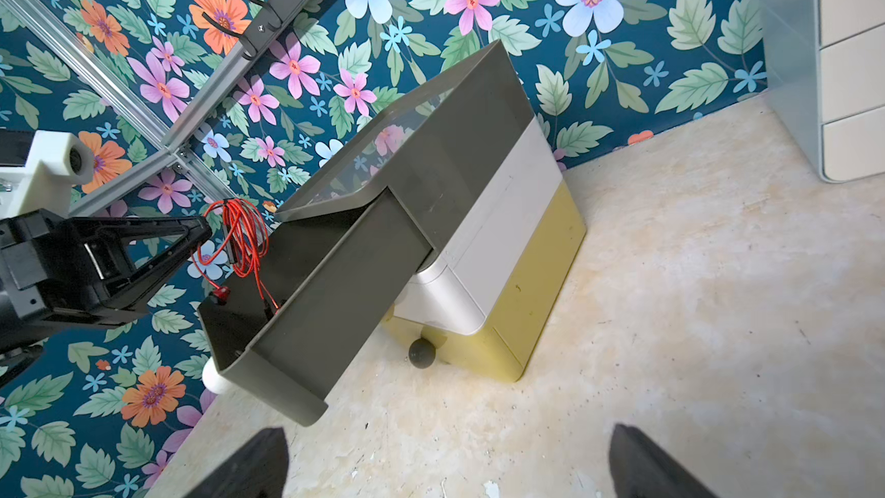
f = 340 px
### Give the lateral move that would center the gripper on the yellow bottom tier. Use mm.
right: 44 millimetres

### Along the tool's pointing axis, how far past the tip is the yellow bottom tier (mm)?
164 millimetres

